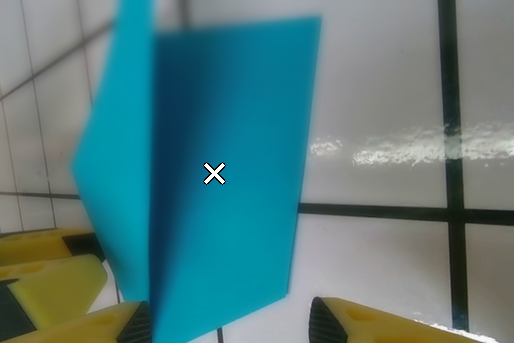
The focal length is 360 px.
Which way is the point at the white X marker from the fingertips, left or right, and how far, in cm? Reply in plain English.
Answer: I need to move sideways to line up with the point at the white X marker, and the move is 0.6 centimeters left.
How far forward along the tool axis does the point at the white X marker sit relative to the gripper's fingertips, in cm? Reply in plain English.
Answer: To be level with the point at the white X marker, the gripper must still advance 7.3 centimeters.
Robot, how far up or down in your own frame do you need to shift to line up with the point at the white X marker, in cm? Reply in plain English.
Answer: On the wrist cam picture, the point at the white X marker is away from where the fingers aim, vertically, by 0.8 centimeters up.
